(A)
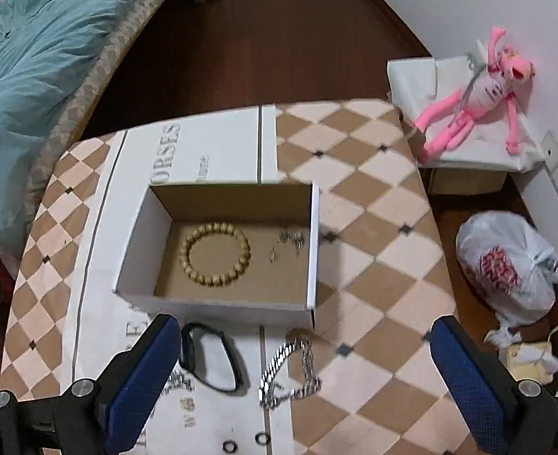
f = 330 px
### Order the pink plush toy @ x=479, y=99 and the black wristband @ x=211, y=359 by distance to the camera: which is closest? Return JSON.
{"value": "black wristband"}

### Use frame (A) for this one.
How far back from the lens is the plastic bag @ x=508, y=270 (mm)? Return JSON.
{"value_mm": 552}

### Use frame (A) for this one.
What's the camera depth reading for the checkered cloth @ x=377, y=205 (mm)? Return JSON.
{"value_mm": 365}

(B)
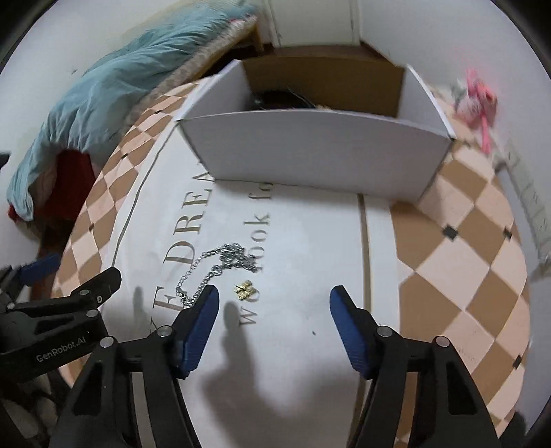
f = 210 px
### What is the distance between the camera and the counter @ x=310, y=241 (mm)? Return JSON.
{"value_mm": 145}

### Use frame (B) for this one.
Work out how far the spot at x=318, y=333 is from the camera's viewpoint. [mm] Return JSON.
{"value_mm": 117}

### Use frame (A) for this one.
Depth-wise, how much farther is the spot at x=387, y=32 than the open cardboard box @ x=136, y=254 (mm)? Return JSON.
{"value_mm": 1087}

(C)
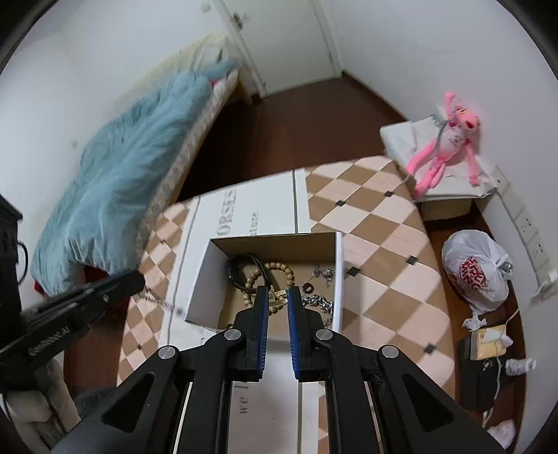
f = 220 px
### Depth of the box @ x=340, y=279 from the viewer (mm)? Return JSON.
{"value_mm": 202}

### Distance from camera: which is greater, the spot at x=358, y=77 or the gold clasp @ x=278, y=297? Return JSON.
{"value": "spot at x=358, y=77"}

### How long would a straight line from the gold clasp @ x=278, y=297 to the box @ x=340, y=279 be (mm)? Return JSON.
{"value_mm": 108}

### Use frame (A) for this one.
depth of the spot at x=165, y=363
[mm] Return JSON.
{"value_mm": 95}

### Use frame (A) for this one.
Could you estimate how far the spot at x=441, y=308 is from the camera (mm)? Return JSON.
{"value_mm": 294}

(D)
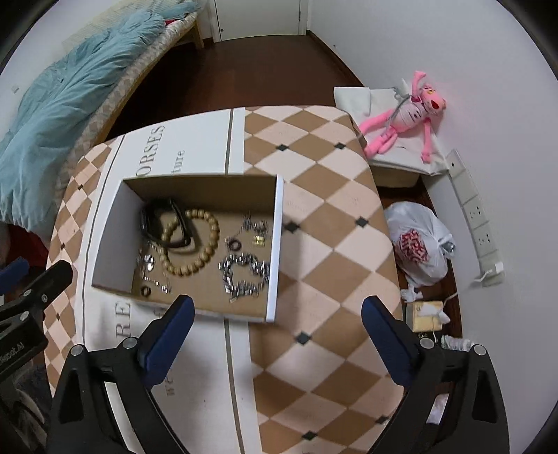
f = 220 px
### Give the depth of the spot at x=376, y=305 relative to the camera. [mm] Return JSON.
{"value_mm": 96}

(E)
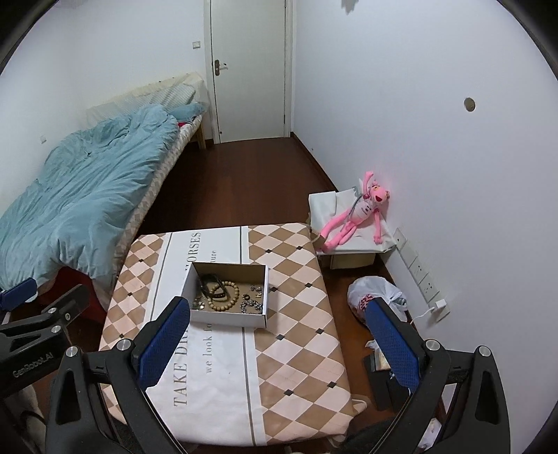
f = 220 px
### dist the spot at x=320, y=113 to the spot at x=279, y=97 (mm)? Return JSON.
{"value_mm": 932}

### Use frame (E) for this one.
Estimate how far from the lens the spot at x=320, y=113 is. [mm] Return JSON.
{"value_mm": 1482}

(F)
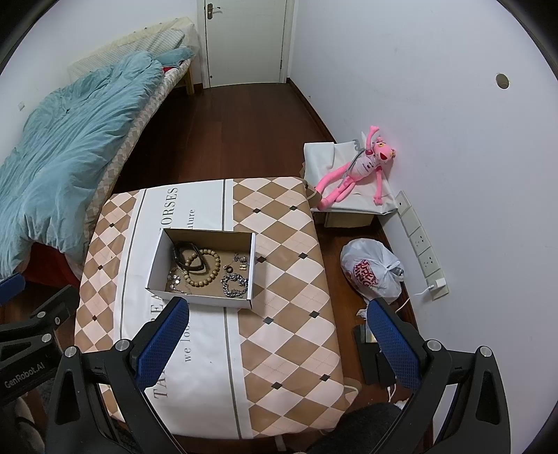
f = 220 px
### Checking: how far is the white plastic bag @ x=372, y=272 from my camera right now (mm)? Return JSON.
{"value_mm": 704}

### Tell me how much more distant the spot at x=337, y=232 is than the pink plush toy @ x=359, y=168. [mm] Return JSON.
{"value_mm": 153}

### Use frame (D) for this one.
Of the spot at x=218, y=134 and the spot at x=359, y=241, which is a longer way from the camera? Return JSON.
{"value": "spot at x=218, y=134"}

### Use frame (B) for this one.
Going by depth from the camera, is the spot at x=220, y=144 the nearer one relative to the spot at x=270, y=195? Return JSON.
{"value": true}

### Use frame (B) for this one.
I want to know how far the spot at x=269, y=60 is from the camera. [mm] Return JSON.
{"value_mm": 164}

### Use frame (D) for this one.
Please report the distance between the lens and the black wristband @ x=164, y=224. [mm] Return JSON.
{"value_mm": 239}

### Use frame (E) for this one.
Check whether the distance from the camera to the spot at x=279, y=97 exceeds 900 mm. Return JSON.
{"value": true}

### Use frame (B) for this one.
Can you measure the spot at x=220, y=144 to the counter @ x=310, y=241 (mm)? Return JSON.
{"value_mm": 94}

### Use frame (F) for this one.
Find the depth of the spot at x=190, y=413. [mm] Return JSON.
{"value_mm": 259}

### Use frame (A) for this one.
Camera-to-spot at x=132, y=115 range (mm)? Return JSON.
{"value_mm": 1258}

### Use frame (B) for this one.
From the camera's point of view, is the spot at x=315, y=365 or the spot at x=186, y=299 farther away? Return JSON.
{"value": "spot at x=186, y=299"}

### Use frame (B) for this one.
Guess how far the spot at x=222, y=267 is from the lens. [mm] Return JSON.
{"value_mm": 147}

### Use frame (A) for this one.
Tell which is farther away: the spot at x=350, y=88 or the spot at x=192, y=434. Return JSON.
{"value": "spot at x=350, y=88"}

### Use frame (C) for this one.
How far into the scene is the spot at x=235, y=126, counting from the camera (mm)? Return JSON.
{"value_mm": 1750}

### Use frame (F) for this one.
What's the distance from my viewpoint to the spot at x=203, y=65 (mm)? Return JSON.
{"value_mm": 1630}

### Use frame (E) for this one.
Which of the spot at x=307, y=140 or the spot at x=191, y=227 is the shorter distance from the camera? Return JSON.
{"value": "spot at x=191, y=227"}

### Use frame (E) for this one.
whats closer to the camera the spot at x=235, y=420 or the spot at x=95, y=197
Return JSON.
{"value": "spot at x=235, y=420"}

